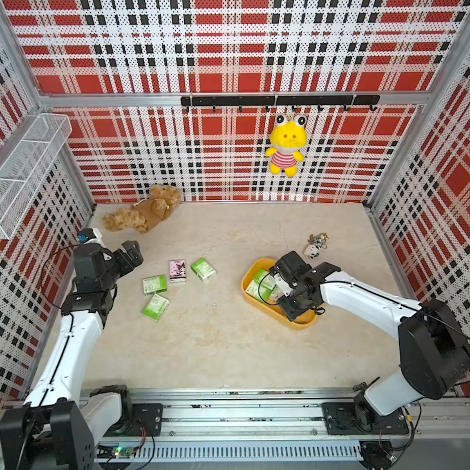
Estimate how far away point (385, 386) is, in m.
0.58
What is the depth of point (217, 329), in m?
0.91
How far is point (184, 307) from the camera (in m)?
0.96
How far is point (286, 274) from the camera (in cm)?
73.7
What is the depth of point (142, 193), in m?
1.26
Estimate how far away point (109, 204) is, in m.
1.27
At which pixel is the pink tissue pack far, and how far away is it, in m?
(177, 268), 1.013 m
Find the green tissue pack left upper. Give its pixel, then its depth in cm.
(155, 284), 97.3 cm
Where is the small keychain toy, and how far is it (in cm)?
(312, 249), 106.9 cm
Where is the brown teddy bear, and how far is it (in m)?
(162, 200), 1.069 m
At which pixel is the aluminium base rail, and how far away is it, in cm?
(214, 428), 74.4 cm
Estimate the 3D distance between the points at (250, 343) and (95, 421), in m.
0.47
